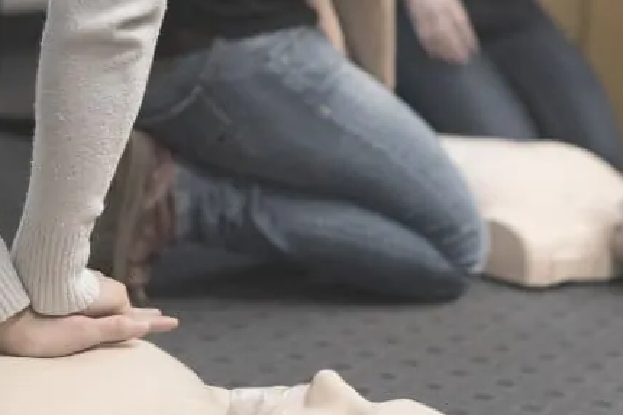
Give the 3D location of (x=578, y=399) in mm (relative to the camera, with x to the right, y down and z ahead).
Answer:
(233, 168, 1462)

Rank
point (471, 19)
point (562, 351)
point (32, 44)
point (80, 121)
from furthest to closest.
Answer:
1. point (32, 44)
2. point (471, 19)
3. point (562, 351)
4. point (80, 121)

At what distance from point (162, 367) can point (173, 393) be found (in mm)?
32

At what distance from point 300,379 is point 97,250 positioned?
0.93ft

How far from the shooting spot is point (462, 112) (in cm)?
209

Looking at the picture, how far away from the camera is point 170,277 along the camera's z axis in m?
1.80

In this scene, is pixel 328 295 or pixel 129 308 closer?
pixel 129 308

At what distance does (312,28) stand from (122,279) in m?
0.32

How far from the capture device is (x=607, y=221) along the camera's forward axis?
73.9 inches

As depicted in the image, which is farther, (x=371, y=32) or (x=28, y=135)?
(x=28, y=135)

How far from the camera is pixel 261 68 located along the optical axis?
1617mm

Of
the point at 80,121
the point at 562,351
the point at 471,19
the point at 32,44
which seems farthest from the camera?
the point at 32,44

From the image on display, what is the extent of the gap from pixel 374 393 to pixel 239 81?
0.36 m

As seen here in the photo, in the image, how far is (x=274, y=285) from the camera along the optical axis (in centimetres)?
179

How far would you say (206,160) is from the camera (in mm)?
1688

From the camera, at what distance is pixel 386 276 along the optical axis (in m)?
1.73

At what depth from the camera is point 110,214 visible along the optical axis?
1627mm

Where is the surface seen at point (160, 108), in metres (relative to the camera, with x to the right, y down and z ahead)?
(-0.15, -0.10, 1.64)

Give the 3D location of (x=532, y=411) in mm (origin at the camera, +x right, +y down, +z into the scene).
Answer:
(188, 174, 1424)

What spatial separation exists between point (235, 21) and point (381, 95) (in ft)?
0.64

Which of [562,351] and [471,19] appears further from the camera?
[471,19]

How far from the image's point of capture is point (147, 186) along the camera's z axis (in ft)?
5.34

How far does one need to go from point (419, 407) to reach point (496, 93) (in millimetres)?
1165
